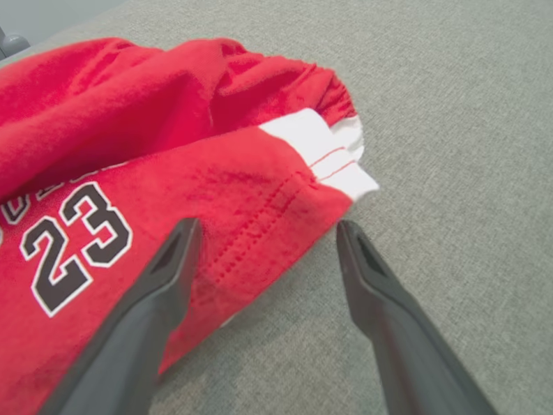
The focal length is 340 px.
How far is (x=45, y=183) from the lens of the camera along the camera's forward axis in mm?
112

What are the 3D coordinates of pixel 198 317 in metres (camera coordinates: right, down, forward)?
(-0.025, 0.035, 0.107)

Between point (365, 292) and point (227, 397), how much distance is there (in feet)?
0.26

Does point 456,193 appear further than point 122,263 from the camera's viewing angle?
Yes

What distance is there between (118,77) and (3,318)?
0.09m

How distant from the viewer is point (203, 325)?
0.11 m

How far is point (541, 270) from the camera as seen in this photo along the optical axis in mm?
171

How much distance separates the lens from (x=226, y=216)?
10.6cm

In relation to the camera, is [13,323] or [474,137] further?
[474,137]

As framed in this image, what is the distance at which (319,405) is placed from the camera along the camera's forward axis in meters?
0.13

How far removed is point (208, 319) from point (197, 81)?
3.16 inches

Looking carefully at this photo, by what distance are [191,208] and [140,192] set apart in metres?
0.02

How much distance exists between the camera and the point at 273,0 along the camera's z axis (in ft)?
1.01

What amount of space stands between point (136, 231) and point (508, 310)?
164 millimetres

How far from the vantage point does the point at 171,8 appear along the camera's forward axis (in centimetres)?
30.5

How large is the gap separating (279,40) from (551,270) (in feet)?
0.75

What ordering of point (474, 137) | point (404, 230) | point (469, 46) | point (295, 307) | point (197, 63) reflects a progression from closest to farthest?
point (197, 63) < point (295, 307) < point (404, 230) < point (474, 137) < point (469, 46)

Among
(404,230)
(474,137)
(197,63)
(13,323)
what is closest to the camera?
(13,323)

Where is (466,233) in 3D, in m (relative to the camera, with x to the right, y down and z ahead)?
(0.096, 0.013, 0.175)

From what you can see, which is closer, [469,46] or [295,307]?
[295,307]

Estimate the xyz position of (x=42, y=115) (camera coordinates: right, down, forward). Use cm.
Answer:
(-7.5, -3.0, 10.4)

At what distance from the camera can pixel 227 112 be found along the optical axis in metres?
0.13

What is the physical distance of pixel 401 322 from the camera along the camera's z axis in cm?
7.1
